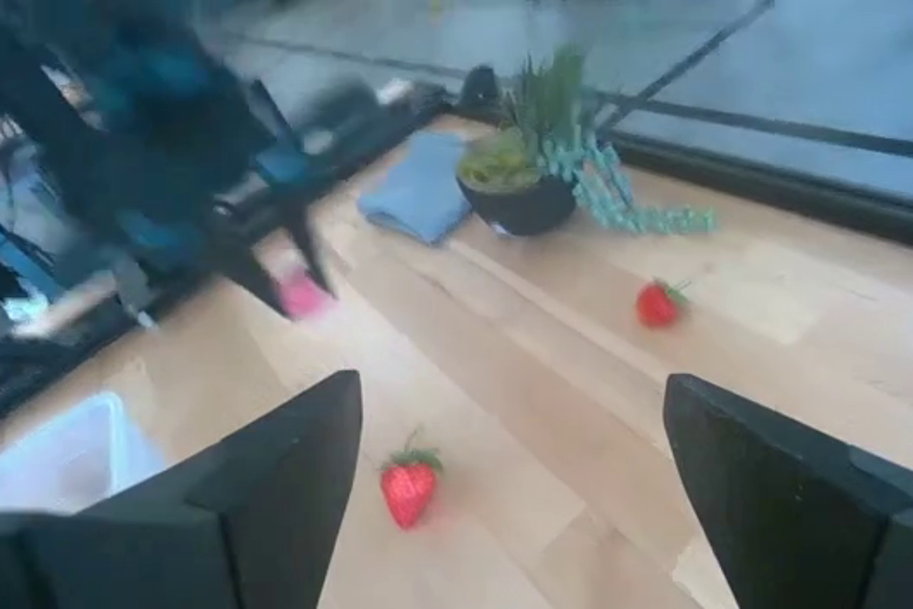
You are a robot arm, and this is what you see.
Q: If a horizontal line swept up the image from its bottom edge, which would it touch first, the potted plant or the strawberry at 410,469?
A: The strawberry
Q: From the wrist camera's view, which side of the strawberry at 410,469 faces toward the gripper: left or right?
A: Right
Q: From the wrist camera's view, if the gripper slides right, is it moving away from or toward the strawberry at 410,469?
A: Away from
